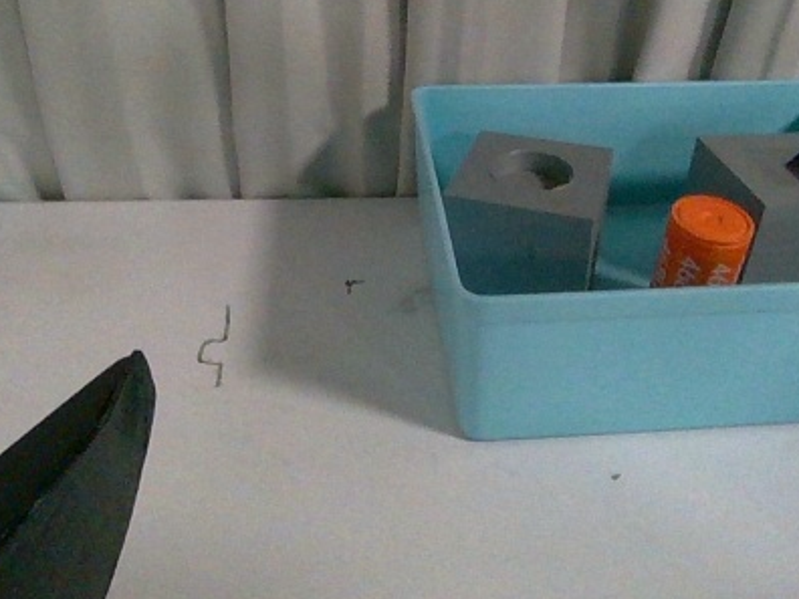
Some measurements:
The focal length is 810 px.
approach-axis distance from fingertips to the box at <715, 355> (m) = 0.223
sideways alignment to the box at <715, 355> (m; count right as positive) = 0.150
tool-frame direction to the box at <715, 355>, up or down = down
